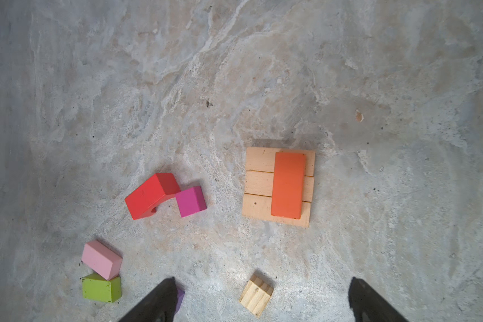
1. As the camera sees it, on which side, right or left, is the small tan block @ (255, 295) free to be touched without a sideways swipe also catching the red arch?
(a) left
(b) right
b
2. In OpenGL-style texture coordinates with v = 0 at the bottom of the image, which has the greater v, the magenta cube @ (191, 201) or the small tan block @ (255, 295)?
(a) the small tan block
(b) the magenta cube
b
3. To swap the orange block @ (288, 185) and the red arch, which way should someone at the camera slide the orange block @ (288, 185), right or left?
(a) left
(b) right
a
4. For someone facing the camera, would it be right to tell them the orange block @ (288, 185) is on their right compared to the magenta cube @ (191, 201)?
(a) no
(b) yes
a
